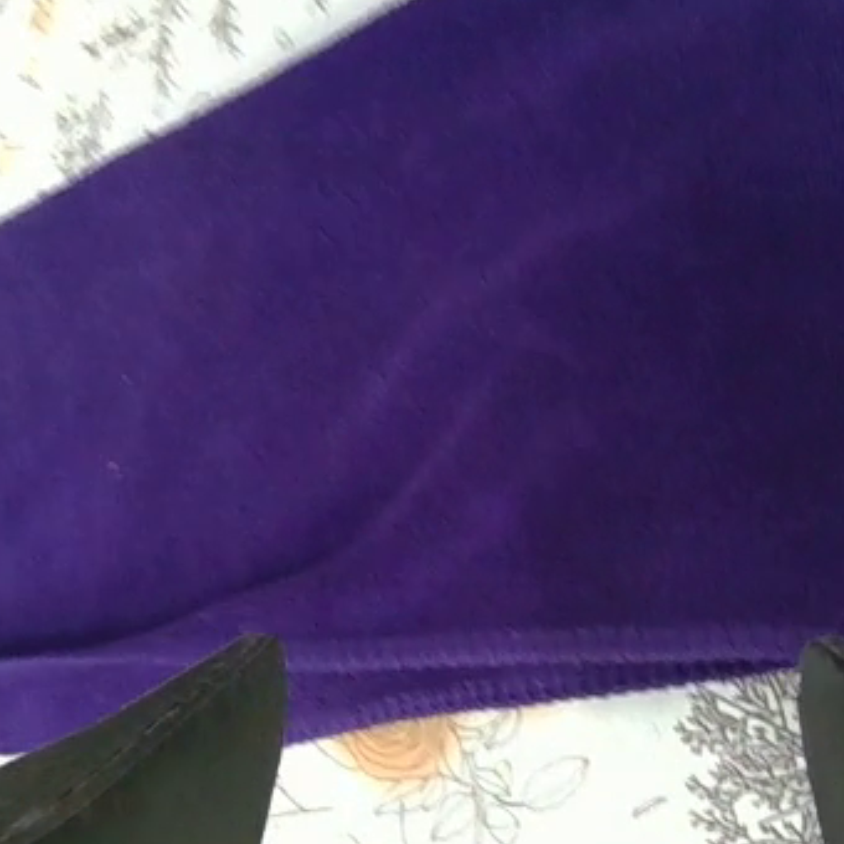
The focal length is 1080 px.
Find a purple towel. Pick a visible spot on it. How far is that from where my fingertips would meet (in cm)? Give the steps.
Where the fingertips would meet: at (539, 652), depth ≈ 14.9 cm
Purple towel: at (510, 376), depth ≈ 21.2 cm
Ahead = object depth - fingertip depth = 21.2 - 14.9 = 6.3 cm
Right of the fingertips ≈ -0.6 cm
Down from the fingertips ≈ -4.7 cm
Straight-line distance = sqrt(ahead^2 + right^2 + down^2) = sqrt(6.3^2 + (-0.6)^2 + (-4.7)^2) = 7.9 cm
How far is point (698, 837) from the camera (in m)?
0.21
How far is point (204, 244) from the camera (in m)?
0.26
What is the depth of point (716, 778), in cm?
20.8
